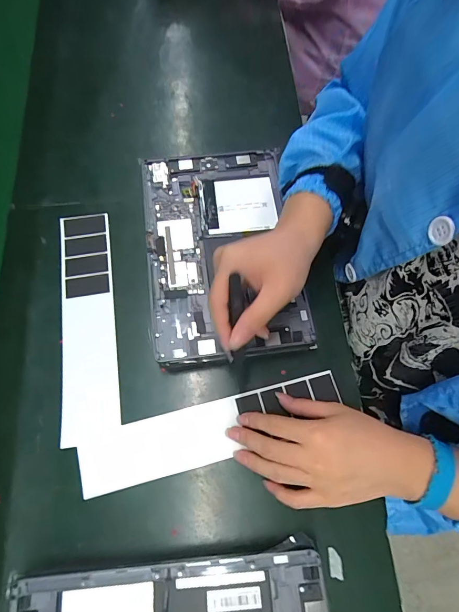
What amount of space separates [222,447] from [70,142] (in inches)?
17.06

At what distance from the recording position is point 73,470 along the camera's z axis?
1.111ft

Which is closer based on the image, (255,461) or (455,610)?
(255,461)

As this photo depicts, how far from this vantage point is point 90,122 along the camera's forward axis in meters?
0.487

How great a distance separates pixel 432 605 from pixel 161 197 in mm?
1212

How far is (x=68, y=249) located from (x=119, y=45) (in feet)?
1.108

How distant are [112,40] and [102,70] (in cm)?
6.7

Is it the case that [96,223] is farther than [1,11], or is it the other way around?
[1,11]

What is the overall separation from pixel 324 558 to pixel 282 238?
294 millimetres

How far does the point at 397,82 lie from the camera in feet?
0.922

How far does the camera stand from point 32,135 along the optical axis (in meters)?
0.470

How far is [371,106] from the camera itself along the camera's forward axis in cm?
31.7

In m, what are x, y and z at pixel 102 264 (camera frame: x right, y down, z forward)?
(-0.150, -0.049, 0.419)

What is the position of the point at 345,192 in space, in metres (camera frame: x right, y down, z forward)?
(0.118, -0.115, 0.366)

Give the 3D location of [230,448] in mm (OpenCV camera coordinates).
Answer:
(1, 142, 350)

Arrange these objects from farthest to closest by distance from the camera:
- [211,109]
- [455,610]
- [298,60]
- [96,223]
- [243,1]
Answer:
[455,610]
[298,60]
[243,1]
[211,109]
[96,223]

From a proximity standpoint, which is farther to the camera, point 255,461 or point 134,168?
point 134,168

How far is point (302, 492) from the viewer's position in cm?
31.4

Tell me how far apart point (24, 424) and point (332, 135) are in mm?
428

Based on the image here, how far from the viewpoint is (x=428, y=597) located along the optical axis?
0.925m

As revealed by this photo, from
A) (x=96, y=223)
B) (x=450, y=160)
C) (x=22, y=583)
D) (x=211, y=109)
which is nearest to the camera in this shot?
(x=450, y=160)

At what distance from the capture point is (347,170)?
14.40 inches

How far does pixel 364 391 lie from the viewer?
0.447m
